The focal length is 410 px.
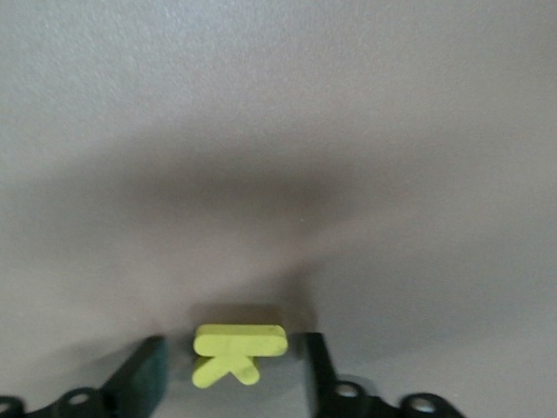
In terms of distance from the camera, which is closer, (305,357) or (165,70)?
(165,70)

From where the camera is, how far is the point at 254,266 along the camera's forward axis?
0.14 metres

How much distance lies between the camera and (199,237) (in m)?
0.14

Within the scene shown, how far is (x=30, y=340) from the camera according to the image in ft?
0.45

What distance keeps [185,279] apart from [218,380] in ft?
0.14

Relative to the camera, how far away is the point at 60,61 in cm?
11.9

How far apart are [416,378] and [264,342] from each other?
0.220 feet

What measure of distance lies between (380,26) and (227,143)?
0.06 m

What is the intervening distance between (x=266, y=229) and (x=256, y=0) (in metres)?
0.07

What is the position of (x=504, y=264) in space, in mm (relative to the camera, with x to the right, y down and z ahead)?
(86, 21, 158)

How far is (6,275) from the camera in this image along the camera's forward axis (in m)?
0.13

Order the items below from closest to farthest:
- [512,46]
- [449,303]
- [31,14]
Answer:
[31,14], [512,46], [449,303]

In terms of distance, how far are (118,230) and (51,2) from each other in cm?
7.2

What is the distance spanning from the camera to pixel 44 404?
144mm

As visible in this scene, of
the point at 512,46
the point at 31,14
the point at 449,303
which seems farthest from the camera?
the point at 449,303

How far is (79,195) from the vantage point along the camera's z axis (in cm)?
12.9

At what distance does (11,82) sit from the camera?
118 mm

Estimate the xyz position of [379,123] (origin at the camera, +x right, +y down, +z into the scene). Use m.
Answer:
(0.034, -0.029, 0.138)

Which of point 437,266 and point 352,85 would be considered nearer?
point 352,85

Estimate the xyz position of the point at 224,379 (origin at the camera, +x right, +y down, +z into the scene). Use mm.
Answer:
(-20, 64, 152)

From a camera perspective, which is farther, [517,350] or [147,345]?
[517,350]

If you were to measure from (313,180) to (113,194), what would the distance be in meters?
0.07

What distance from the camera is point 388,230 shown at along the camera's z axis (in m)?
0.15
